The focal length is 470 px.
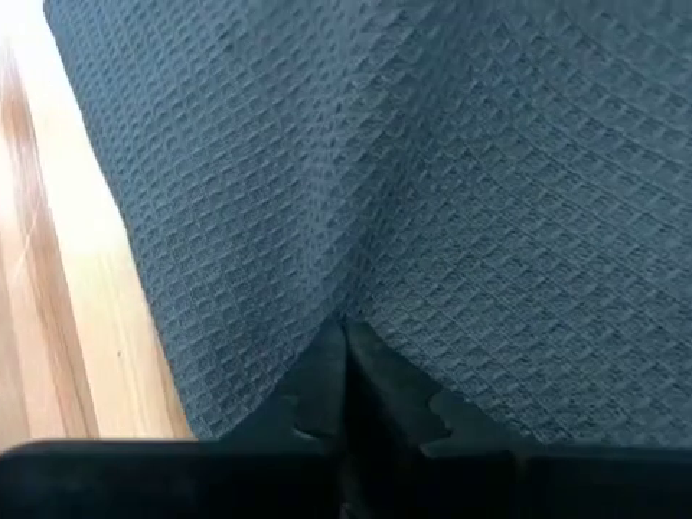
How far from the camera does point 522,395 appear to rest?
96mm

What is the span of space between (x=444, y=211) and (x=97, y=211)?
0.124 metres

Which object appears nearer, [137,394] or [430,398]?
[430,398]

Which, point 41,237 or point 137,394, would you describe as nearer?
point 137,394

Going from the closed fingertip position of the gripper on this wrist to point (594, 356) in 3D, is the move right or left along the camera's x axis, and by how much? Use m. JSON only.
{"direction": "right", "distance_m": 0.047}

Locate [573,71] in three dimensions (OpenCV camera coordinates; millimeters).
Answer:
(45, -38, 98)

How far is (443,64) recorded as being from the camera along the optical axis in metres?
0.104

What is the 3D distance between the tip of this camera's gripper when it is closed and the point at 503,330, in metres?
0.034

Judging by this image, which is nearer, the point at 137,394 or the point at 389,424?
the point at 389,424

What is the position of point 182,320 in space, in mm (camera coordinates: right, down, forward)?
(-47, 18, 131)

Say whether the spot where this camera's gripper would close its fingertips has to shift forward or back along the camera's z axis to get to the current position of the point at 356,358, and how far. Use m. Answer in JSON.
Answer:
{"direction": "back", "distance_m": 0.022}

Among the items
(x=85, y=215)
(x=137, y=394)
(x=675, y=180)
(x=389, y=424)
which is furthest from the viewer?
(x=85, y=215)

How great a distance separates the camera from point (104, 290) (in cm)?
15.5

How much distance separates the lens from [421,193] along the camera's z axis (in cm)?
10.9

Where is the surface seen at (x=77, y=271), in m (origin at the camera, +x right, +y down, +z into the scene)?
(-0.100, 0.005, 0.164)

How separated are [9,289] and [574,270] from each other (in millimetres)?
214

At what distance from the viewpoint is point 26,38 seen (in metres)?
0.202

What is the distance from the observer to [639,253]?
9.2 cm

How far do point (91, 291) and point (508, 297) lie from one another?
138 mm

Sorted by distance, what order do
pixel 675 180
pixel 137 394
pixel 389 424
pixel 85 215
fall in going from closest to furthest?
1. pixel 389 424
2. pixel 675 180
3. pixel 137 394
4. pixel 85 215

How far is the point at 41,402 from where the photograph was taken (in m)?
0.170

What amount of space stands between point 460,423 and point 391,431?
0.011 metres

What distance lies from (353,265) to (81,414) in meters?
0.117

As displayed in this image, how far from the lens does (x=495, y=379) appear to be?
99 mm

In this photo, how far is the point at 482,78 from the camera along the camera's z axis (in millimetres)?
104

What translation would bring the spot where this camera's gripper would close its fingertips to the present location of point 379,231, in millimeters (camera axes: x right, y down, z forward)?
(8, -26, 1)
